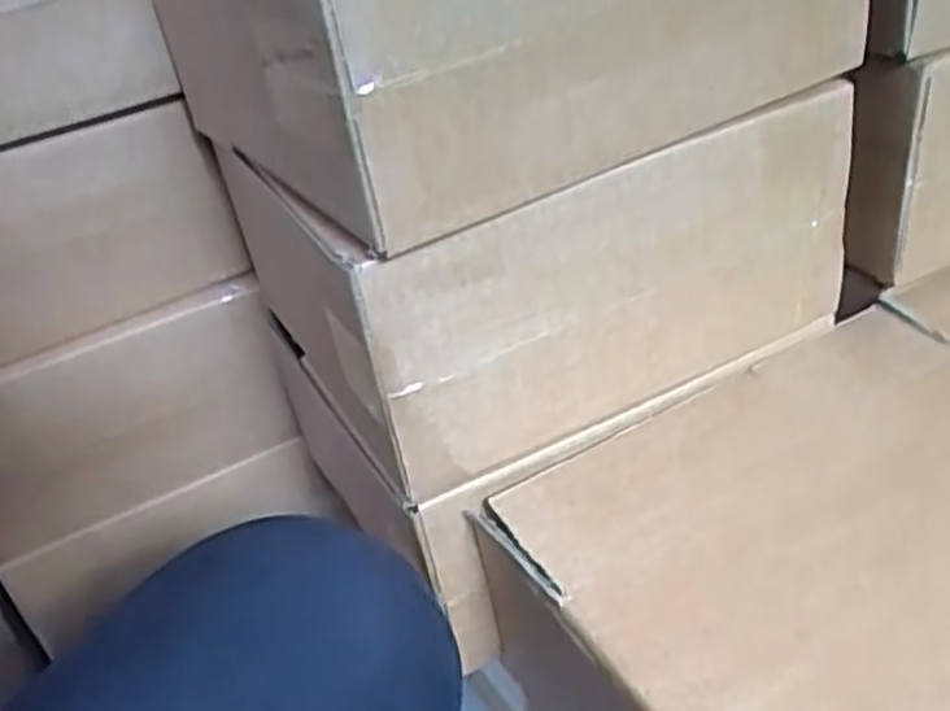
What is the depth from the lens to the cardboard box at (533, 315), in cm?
47.5
